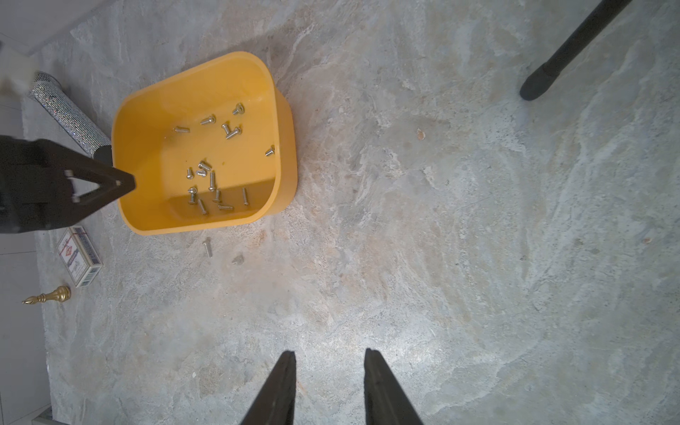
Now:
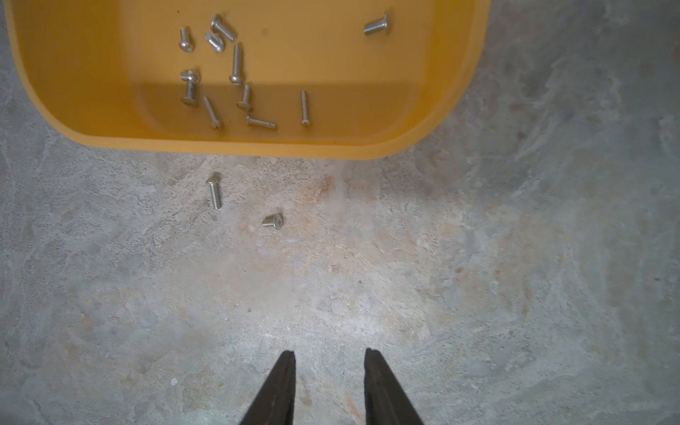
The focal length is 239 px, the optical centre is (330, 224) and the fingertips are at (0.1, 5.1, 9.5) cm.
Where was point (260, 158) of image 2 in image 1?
[228, 226]
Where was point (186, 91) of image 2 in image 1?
[191, 198]
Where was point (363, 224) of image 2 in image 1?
[284, 255]
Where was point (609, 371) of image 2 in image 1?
[450, 334]
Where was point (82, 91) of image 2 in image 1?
[144, 208]
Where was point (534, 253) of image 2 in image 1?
[380, 258]
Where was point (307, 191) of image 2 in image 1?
[253, 240]
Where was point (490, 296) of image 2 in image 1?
[362, 290]
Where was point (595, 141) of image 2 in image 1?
[393, 187]
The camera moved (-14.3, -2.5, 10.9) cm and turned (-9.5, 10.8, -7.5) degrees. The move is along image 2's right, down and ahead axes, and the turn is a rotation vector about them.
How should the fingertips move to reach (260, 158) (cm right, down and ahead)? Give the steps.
In image 1: (228, 226)
Lens distortion: small
With the camera's turn undone = (228, 226) rotated by (9.5, -10.8, 7.5) degrees = (170, 166)
Shift in x = 170 - 260 = -90 px
Pixels from centre = 170 - 330 = -160 px
Depth = (focal length · move right - pixels from centre · move ahead) / shift = (239 · (-14.3) - (-160) · 10.9) / (-90) = (-3417.7 - (-1744)) / (-90) = -1673.7 / (-90) = 18.6 cm
Right of the camera ≈ -5.4 cm
Down from the camera ≈ -4.9 cm
From the fingertips = (right, down, depth) - fingertips = (-5.4, -4.9, 18.6) - (0.1, 5.1, 9.5) = (-5.5, -10.0, 9.1) cm
Between the fingers? no
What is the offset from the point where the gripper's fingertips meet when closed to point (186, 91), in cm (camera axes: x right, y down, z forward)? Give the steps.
In image 1: (191, 198)
Lens distortion: small
With the camera's turn undone = (191, 198) rotated by (9.5, -10.8, 7.5) degrees = (123, 125)
Shift in x = 123 - 186 = -63 px
Pixels from centre = 123 - 330 = -207 px
Depth = (focal length · move right - pixels from centre · move ahead) / shift = (239 · (-14.3) - (-207) · 10.9) / (-63) = (-3417.7 - (-2256.3)) / (-63) = -1161.4 / (-63) = 18.4 cm
Right of the camera ≈ -11.0 cm
Down from the camera ≈ -9.6 cm
From the fingertips = (right, down, depth) - fingertips = (-11.0, -9.6, 18.4) - (0.1, 5.1, 9.5) = (-11.1, -14.7, 8.9) cm
Between the fingers? no
